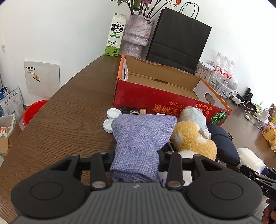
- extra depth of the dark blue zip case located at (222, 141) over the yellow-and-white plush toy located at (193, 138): 37 mm
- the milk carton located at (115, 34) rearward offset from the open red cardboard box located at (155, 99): 270 mm
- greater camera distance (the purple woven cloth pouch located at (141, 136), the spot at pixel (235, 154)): The spot at pixel (235, 154)
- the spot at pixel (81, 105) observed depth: 264 mm
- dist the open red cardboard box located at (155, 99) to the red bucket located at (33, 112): 1000 mm
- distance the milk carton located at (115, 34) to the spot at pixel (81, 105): 465 mm
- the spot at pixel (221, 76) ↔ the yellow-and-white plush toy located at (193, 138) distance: 570 mm
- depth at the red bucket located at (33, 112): 776 mm
